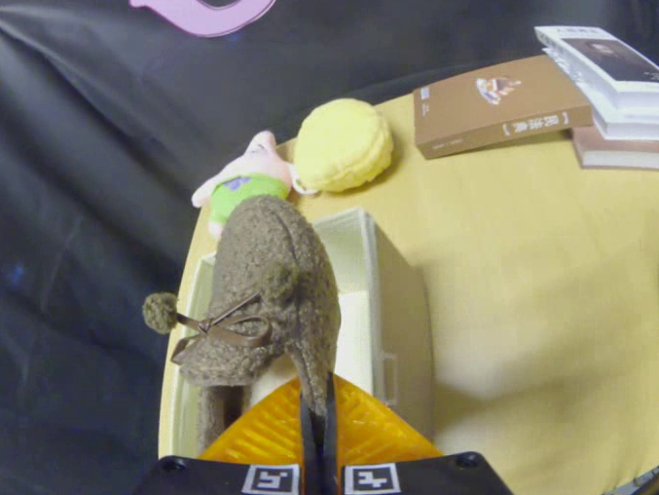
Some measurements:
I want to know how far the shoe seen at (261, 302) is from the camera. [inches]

5.0

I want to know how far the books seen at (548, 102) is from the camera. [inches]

12.4

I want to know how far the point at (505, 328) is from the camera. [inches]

11.7

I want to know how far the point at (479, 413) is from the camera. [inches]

10.5

